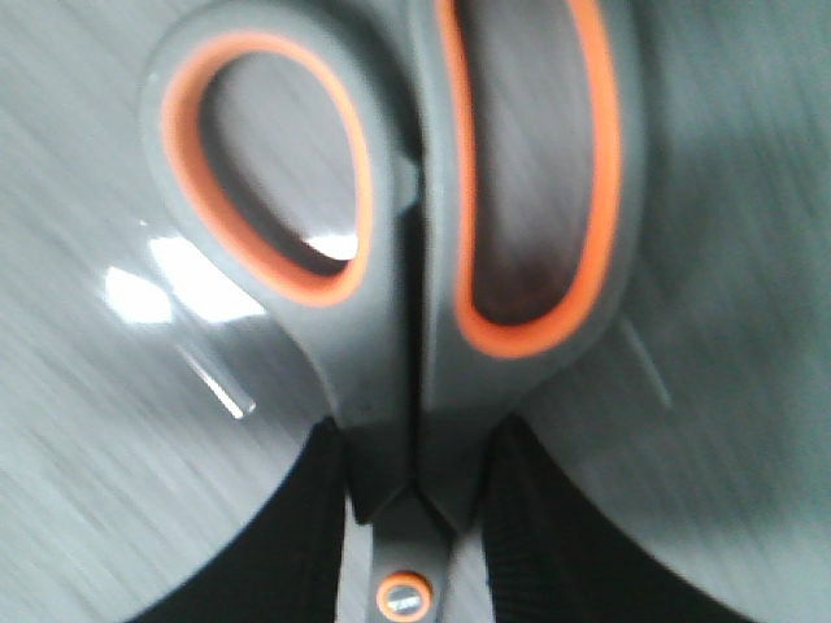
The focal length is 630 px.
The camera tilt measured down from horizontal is 73°.
